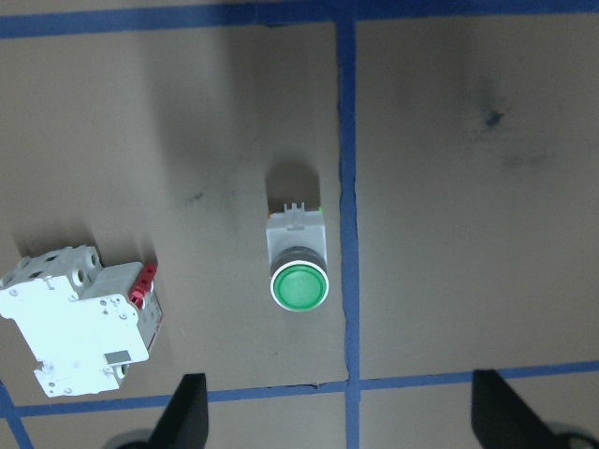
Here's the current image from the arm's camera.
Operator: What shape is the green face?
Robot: round
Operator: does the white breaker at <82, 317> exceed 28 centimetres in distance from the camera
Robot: no
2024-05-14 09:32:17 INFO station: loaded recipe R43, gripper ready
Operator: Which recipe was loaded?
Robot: R43
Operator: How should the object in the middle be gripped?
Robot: gently, by the sides of its body
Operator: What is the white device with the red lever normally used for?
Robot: switching or protecting an electrical circuit
